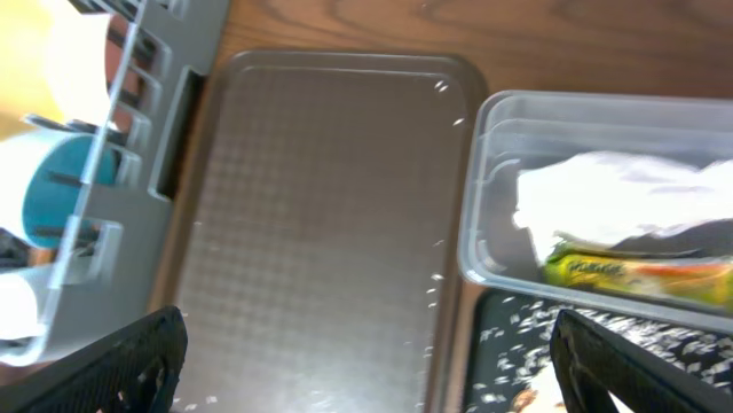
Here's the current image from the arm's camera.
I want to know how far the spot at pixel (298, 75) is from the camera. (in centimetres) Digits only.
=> 40.9
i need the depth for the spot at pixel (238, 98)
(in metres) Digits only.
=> 0.421
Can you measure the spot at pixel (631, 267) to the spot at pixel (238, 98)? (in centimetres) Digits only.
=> 40.8
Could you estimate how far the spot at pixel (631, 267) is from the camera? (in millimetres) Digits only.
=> 275
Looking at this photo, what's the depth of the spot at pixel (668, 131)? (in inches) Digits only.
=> 10.7
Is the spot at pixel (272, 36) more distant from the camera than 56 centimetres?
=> no
